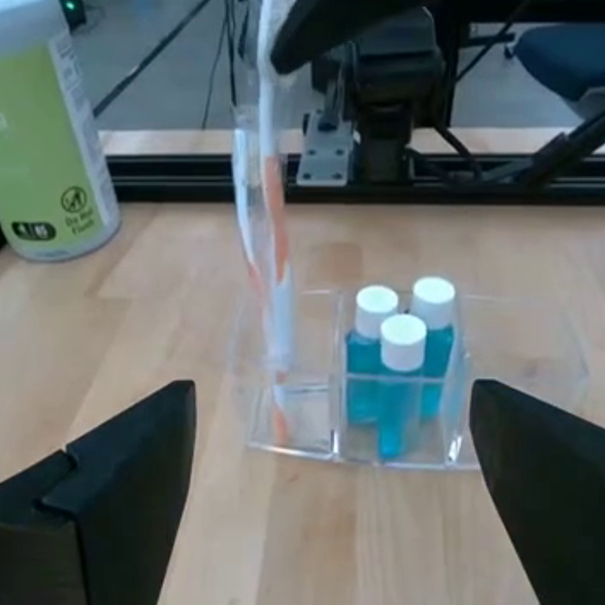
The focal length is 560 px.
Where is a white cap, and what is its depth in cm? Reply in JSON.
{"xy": [403, 329], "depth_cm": 27.4}
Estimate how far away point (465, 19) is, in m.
0.964
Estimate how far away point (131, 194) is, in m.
0.575
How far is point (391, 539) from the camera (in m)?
0.289
